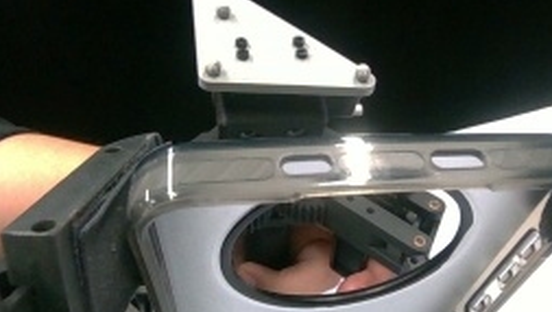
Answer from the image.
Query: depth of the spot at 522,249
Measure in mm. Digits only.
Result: 88
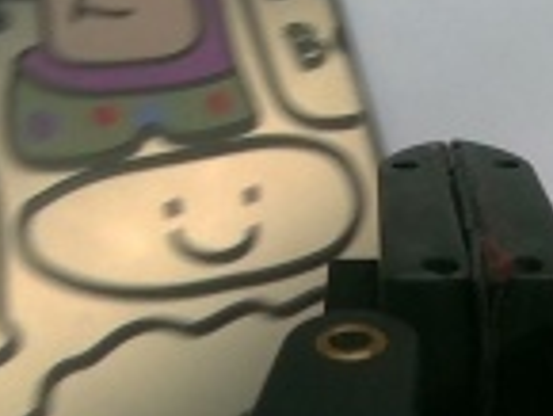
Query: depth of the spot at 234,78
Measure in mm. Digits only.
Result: 128
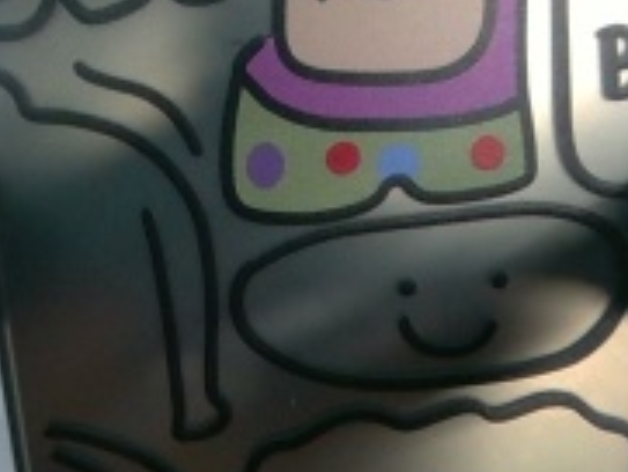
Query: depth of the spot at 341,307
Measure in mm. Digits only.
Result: 79
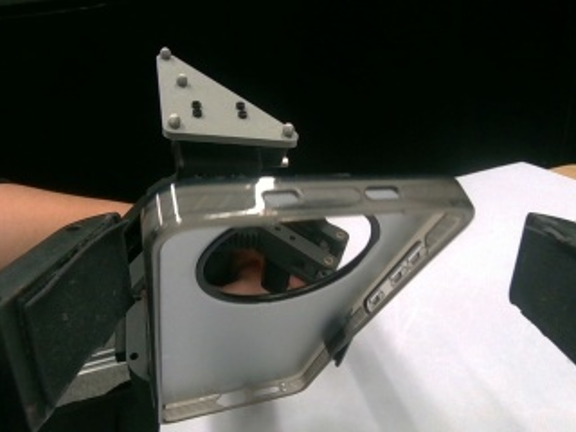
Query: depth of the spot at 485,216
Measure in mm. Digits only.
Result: 431
